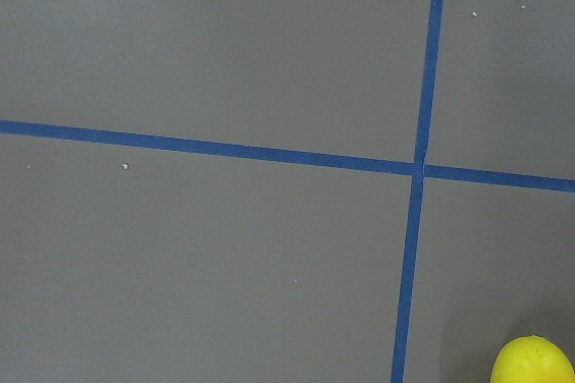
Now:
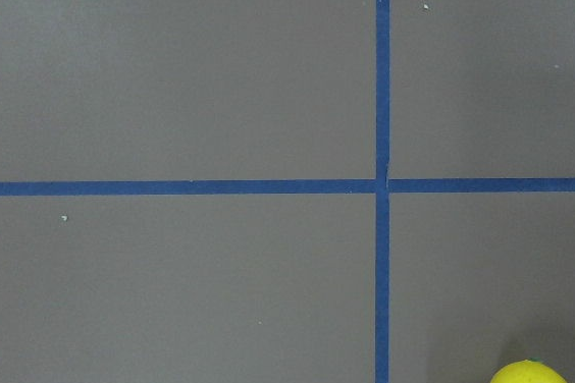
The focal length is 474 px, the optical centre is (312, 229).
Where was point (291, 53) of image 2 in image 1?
[349, 41]
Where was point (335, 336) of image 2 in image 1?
[363, 301]
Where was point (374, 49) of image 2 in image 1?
[425, 46]
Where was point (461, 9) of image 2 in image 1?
[504, 20]
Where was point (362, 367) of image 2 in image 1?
[384, 331]
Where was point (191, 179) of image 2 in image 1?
[246, 144]
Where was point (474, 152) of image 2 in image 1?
[503, 148]
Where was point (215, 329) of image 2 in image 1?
[254, 284]
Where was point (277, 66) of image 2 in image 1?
[336, 51]
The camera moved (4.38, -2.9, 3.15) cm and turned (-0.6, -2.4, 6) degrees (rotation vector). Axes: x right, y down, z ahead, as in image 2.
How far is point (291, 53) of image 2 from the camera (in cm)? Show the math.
Match in image 1: (349, 41)
Lens distortion: small
Corrected for the turn = (349, 41) rotated by (0.6, 2.4, -6) degrees = (349, 31)
Shift in x = 349 - 291 = 58 px
Pixels from centre = 349 - 312 = 37 px
Depth = (focal length * move right - pixels from centre * move ahead) / shift = (474 * 4.38 - 37 * 3.15) / 58 = (2076.12 - 116.55) / 58 = 1959.57 / 58 = 33.8 cm
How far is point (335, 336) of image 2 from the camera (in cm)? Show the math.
Match in image 1: (363, 301)
Lens distortion: small
Corrected for the turn = (363, 301) rotated by (0.6, 2.4, -6) degrees = (390, 290)
Shift in x = 390 - 335 = 55 px
Pixels from centre = 390 - 312 = 78 px
Depth = (focal length * move right - pixels from centre * move ahead) / shift = (474 * 4.38 - 78 * 3.15) / 55 = (2076.12 - 245.7) / 55 = 1830.42 / 55 = 33.3 cm
